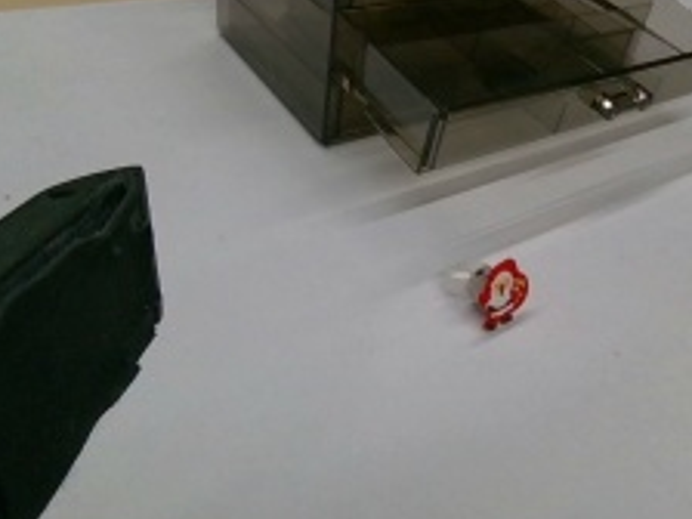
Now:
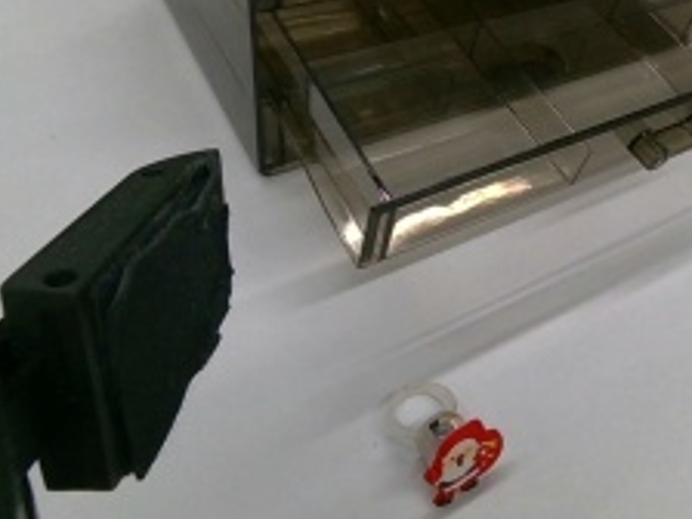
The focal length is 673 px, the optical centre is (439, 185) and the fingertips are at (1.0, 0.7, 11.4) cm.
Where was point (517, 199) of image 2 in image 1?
[518, 141]
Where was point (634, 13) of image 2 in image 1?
[584, 38]
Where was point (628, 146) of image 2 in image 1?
[590, 106]
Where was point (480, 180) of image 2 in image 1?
[498, 108]
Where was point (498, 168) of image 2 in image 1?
[509, 101]
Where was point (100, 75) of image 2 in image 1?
[186, 86]
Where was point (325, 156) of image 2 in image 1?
[384, 113]
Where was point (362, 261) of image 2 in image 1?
[422, 165]
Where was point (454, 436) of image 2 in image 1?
[496, 269]
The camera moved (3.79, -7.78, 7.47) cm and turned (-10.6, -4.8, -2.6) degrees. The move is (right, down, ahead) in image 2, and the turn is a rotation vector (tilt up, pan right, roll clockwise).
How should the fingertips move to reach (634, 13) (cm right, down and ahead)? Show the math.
Match in image 1: (584, 38)
Lens distortion: small
Corrected for the turn = (584, 38) rotated by (10.6, 4.8, 2.6) degrees = (665, -96)
Disparity in y = -96 - 13 = -109 px
Pixels from centre = -96 - 185 = -281 px
Depth = (focal length × move down - pixels from centre × move ahead) / disparity = (673 × (-7.78) - (-281) × 7.47) / (-109) = (-5235.94 - (-2099.07)) / (-109) = -3136.87 / (-109) = 28.8 cm
Right of the camera = (x - centre x) × depth / focal length = (634 - 439) × 28.8 / 673 = 8.3 cm
Down from the camera = (y - centre y) × depth / focal length = (13 - 185) × 28.8 / 673 = -7.4 cm
Offset = (right, down, depth) - fingertips = (8.3, -7.4, 28.8) - (1.0, 0.7, 11.4) = (7.3, -8.1, 17.4) cm
Would the fingertips close on that exact spot? no
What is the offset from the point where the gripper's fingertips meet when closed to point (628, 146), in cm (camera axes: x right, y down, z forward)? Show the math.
Match in image 1: (590, 106)
Lens distortion: small
Corrected for the turn = (590, 106) rotated by (10.6, 4.8, 2.6) degrees = (665, -19)
Disparity in y = -19 - 146 = -165 px
Pixels from centre = -19 - 185 = -204 px
Depth = (focal length × move down - pixels from centre × move ahead) / disparity = (673 × (-7.78) - (-204) × 7.47) / (-165) = (-5235.94 - (-1523.88)) / (-165) = -3712.06 / (-165) = 22.5 cm
Right of the camera = (x - centre x) × depth / focal length = (628 - 439) × 22.5 / 673 = 6.3 cm
Down from the camera = (y - centre y) × depth / focal length = (146 - 185) × 22.5 / 673 = -1.3 cm
Offset = (right, down, depth) - fingertips = (6.3, -1.3, 22.5) - (1.0, 0.7, 11.4) = (5.3, -2.0, 11.1) cm
Would the fingertips close on that exact spot? no
